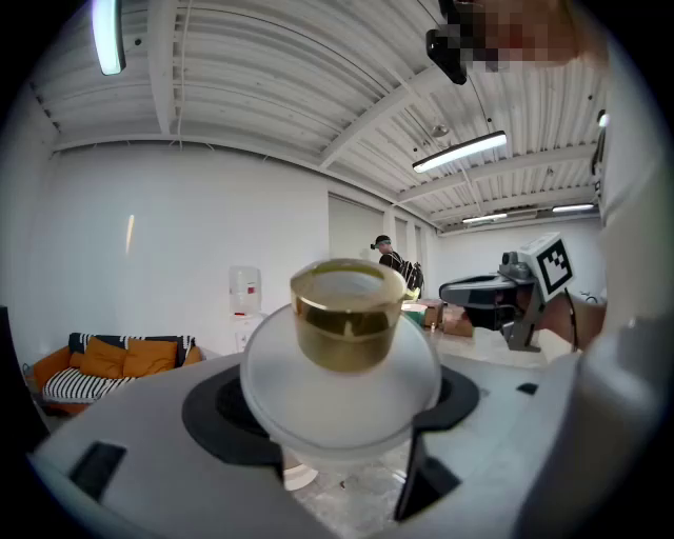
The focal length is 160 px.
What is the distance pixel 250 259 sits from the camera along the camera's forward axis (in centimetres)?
166.1

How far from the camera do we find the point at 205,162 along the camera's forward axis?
133.0cm

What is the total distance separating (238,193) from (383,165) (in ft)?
7.125

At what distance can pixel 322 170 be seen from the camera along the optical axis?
6.812 feet

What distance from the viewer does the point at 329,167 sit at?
210.5 cm

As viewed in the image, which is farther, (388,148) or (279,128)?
(388,148)

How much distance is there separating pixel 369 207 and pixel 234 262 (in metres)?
2.624

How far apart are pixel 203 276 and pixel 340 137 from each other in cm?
222.1

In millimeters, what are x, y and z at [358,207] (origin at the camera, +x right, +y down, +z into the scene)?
(415, -1192, 2930)

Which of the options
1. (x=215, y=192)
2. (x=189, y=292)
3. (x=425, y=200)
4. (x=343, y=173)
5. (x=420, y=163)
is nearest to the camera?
(x=189, y=292)

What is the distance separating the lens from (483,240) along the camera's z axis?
386.0 centimetres

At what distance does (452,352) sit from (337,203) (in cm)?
307.9

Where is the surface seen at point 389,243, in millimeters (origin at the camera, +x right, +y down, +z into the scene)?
(731, -365, 2156)

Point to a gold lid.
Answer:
[348,315]

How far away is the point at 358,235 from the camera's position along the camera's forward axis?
9.435ft

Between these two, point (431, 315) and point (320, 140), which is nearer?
point (320, 140)

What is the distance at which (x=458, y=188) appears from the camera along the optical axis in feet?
8.720

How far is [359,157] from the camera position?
2.074 metres
